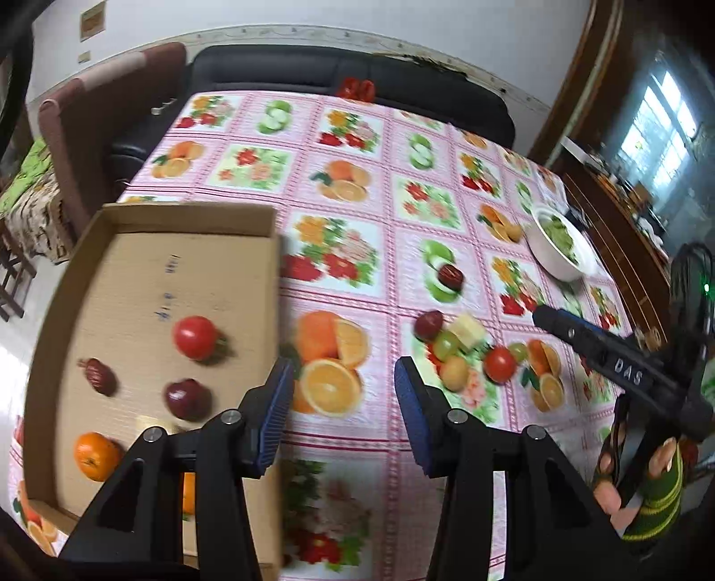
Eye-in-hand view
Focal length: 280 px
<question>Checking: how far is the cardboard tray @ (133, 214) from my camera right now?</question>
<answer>0.218m</answer>
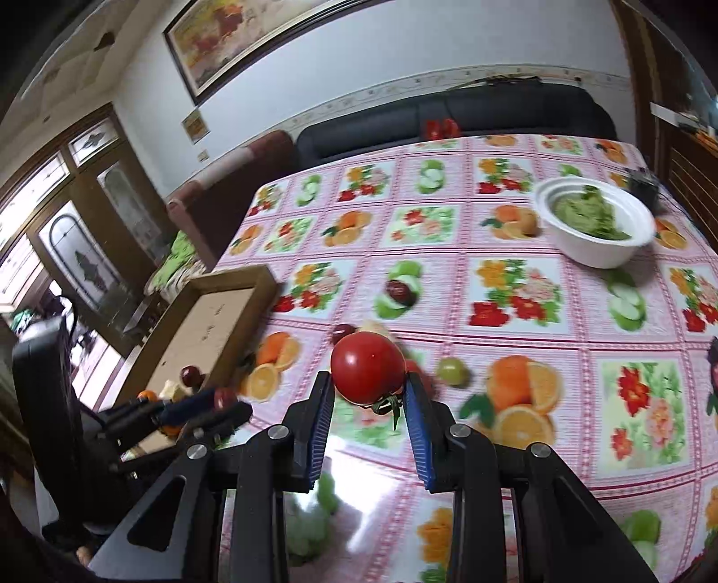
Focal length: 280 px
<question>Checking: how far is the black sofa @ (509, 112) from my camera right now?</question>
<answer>0.944m</answer>
